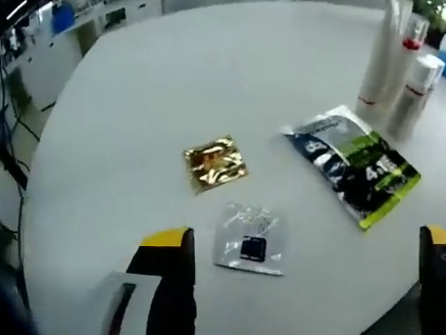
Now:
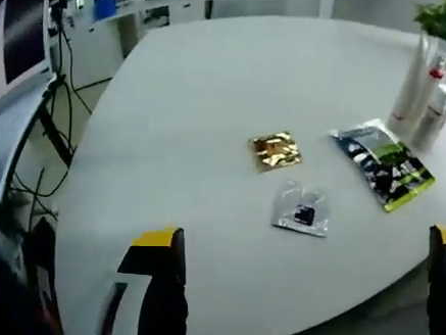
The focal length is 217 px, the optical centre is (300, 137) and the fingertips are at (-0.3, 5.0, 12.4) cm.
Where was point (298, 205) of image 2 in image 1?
[244, 236]
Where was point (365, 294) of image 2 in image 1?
out of view
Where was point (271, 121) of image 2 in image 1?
[217, 124]
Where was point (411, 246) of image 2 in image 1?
[397, 271]
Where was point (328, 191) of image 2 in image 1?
[283, 210]
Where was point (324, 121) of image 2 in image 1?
[278, 116]
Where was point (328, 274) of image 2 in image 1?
[292, 322]
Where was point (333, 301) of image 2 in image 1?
out of view
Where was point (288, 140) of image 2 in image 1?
[230, 147]
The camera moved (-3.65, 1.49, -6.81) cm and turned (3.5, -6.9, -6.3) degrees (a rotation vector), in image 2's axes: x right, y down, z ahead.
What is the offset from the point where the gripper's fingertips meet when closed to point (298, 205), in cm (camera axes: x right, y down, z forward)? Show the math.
In image 1: (244, 236)
Lens distortion: too large to triangulate
Depth by eye ≈ 24.5 cm
Right of the camera ≈ -0.2 cm
Down from the camera ≈ 7.9 cm
From the fingertips = (right, down, depth) - fingertips = (-0.2, 7.9, 24.5) - (-0.3, 5.0, 12.4) = (0.1, 2.9, 12.1) cm
Between the fingers? no
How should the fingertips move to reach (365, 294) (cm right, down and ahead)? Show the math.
In image 1: out of view, so can't triangulate
Depth by eye ≈ 17.0 cm
Right of the camera ≈ 6.7 cm
Down from the camera ≈ 15.9 cm
From the fingertips = (right, down, depth) - fingertips = (6.7, 15.9, 17.0) - (-0.3, 5.0, 12.4) = (7.0, 10.9, 4.6) cm
Between the fingers? no
